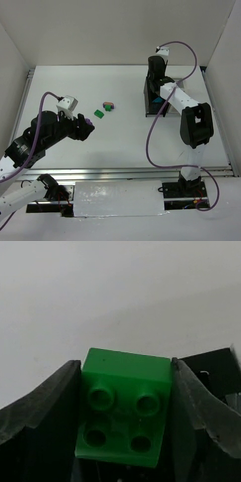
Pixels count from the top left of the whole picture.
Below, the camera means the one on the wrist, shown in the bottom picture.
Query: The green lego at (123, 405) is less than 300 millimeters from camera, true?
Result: yes
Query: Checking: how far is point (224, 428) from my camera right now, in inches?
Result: around 3.3 inches
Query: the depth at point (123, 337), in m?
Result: around 0.352 meters
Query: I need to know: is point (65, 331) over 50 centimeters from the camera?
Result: no
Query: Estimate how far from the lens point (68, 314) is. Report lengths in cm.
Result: around 36.0 centimeters
